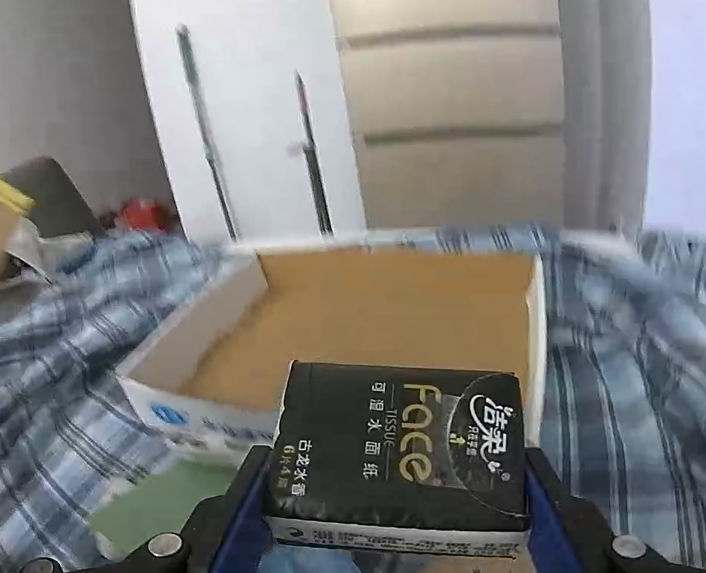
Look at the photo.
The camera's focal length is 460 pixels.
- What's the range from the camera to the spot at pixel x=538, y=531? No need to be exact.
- approximately 82 mm
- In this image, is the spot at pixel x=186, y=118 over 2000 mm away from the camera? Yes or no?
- no
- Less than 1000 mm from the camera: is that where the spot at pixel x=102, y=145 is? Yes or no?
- no
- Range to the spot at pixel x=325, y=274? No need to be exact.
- approximately 389 mm
